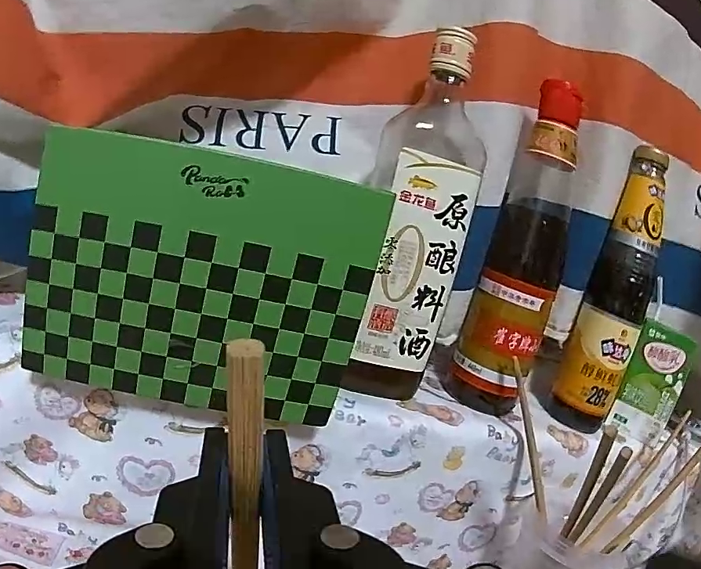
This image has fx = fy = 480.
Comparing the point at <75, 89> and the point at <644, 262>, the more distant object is the point at <644, 262>.
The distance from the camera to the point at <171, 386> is 22.9 centimeters.
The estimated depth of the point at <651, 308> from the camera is 41.8 centimeters.
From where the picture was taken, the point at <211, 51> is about 27.1 centimeters away.
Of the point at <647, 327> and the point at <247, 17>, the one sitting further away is the point at <647, 327>.
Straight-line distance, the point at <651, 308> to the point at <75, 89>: 52.1 centimeters.
